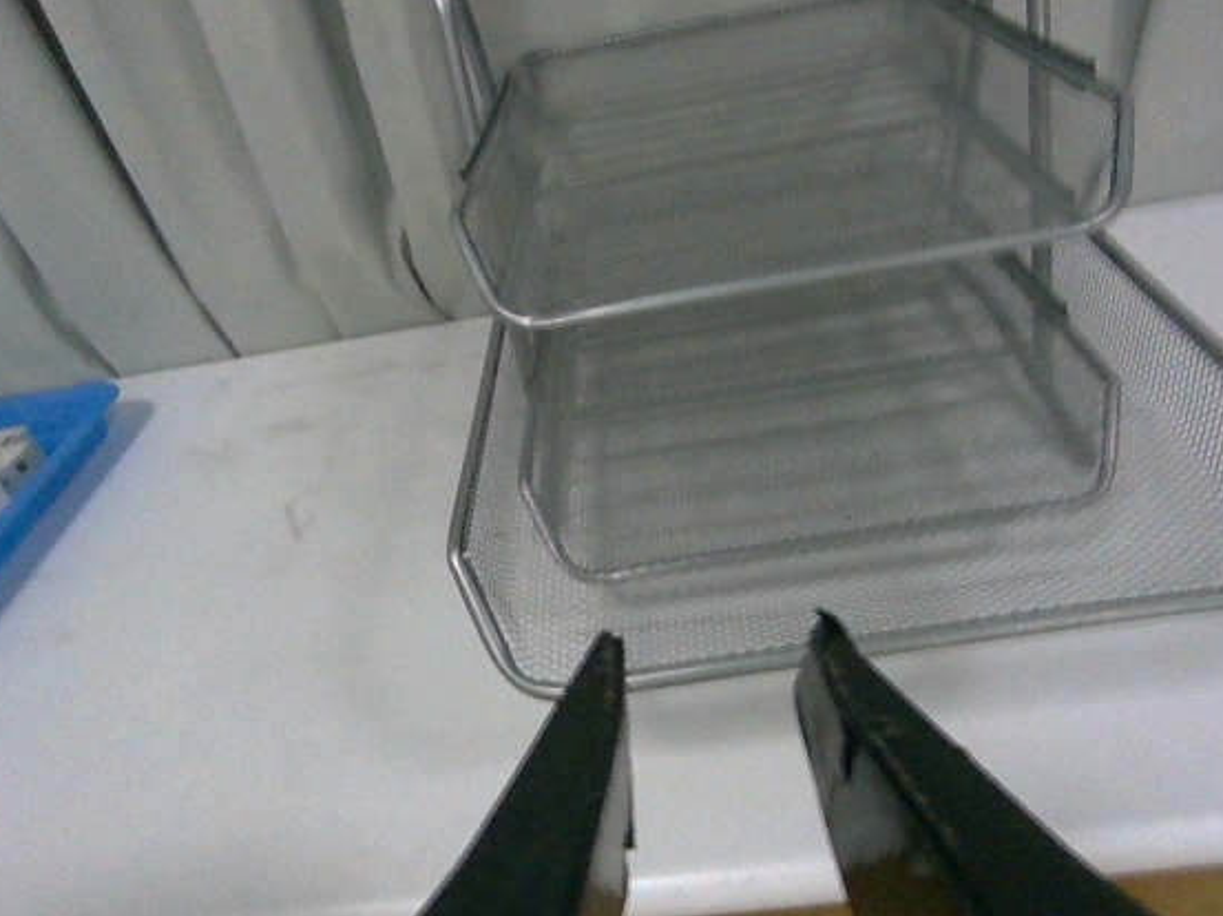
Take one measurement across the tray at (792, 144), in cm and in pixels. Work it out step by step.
Physical size ~ 26.1 cm
Opposite edges: (461, 205), (1109, 86)
Size in pixels = sqrt((1109 - 461)**2 + (205 - 86)**2) = 659 px
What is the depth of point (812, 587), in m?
0.416
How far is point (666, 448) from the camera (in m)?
0.521
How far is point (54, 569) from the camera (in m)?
0.539
